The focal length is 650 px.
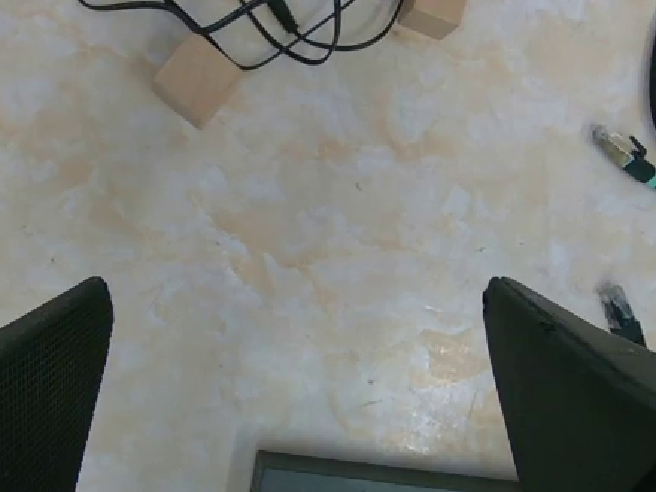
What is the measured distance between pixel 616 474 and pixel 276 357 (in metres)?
0.24

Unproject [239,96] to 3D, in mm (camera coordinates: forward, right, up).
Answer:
(316, -45, 75)

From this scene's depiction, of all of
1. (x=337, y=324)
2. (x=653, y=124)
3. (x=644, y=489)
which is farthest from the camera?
(x=653, y=124)

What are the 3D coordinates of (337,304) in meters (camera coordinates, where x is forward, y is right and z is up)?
(0.329, 0.004, -0.029)

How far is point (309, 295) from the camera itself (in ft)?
1.07

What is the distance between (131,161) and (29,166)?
0.156ft

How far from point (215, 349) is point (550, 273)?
0.18m

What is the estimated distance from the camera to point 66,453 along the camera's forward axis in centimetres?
11.9

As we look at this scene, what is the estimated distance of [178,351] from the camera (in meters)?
0.31

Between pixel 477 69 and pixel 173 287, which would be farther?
pixel 477 69

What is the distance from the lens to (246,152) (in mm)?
318

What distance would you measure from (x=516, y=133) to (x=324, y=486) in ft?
0.68

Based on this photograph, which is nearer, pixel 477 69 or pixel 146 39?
pixel 146 39

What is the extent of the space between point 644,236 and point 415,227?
0.443ft

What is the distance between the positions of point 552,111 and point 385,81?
9.6 cm

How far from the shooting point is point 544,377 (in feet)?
0.38

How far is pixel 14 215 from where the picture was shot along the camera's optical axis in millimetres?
294

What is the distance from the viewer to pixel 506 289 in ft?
0.46

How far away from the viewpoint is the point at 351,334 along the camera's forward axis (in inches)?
13.03

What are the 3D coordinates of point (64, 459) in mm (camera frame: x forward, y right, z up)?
(118, -49, -39)

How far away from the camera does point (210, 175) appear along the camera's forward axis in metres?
0.31

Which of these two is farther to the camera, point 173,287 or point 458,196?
point 458,196

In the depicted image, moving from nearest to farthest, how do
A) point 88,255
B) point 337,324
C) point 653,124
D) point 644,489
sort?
point 644,489, point 88,255, point 337,324, point 653,124
